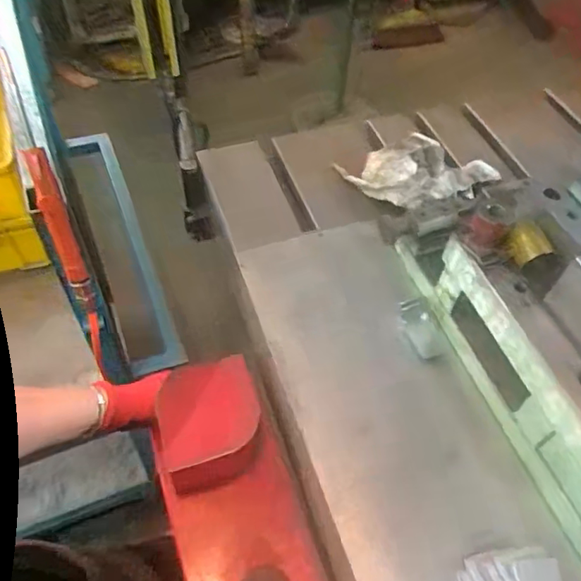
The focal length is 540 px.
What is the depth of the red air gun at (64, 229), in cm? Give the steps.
Opposite edges: (31, 148), (88, 312)
Physical size ≈ 17.8 cm
Apparent size = √((88 - 31)² + (312 - 148)²) = 174 px
Distance from the camera = focal length · physical size / apparent size = 540 · 17.8 / 174 = 55.2 cm
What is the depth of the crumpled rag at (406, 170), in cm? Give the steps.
Opposite edges: (333, 165), (500, 179)
Physical size ≈ 26.4 cm
Apparent size = √((500 - 333)² + (179 - 165)²) = 168 px
Distance from the camera = focal length · physical size / apparent size = 540 · 26.4 / 168 = 84.9 cm
